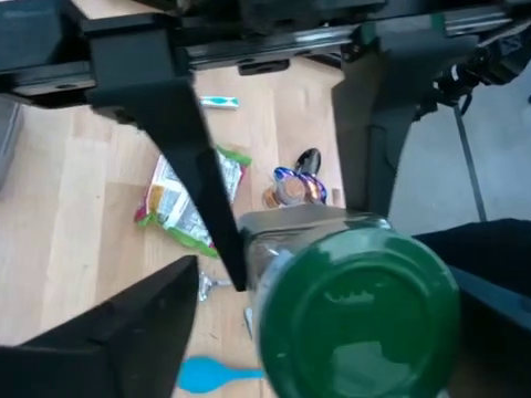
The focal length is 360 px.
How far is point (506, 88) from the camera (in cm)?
288.9
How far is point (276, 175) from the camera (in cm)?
53.0
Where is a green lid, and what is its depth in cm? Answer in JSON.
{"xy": [357, 321], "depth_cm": 7.2}
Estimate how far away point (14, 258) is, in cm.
35.3
